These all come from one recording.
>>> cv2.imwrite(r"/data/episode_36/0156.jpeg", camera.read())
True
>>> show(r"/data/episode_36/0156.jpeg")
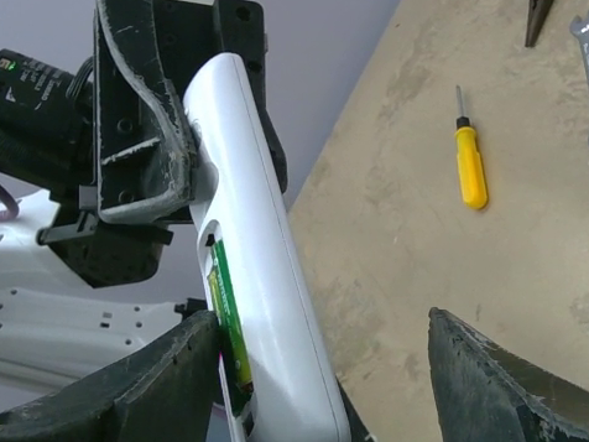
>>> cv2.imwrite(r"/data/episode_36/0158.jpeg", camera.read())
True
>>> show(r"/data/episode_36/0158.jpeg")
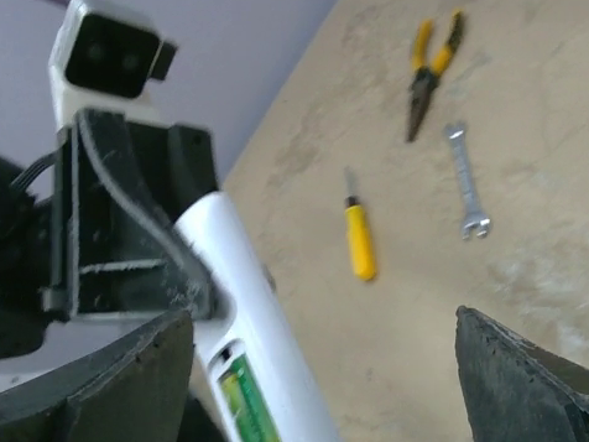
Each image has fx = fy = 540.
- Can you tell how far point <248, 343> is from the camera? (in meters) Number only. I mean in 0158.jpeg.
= 0.197
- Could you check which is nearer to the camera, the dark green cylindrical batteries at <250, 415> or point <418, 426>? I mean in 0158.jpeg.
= dark green cylindrical batteries at <250, 415>
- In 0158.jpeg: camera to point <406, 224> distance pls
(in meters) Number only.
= 0.495
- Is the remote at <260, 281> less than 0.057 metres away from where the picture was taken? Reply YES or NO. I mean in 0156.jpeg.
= NO.
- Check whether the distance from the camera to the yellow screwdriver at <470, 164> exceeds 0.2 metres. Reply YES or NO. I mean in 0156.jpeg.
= YES.
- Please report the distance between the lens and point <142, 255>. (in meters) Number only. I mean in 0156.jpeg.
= 0.356
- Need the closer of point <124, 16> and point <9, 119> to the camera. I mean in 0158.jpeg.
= point <124, 16>
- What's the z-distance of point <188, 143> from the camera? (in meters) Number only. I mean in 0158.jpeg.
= 0.287
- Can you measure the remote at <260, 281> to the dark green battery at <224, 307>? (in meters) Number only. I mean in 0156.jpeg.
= 0.015
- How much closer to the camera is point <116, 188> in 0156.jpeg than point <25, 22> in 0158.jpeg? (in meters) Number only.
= 0.449
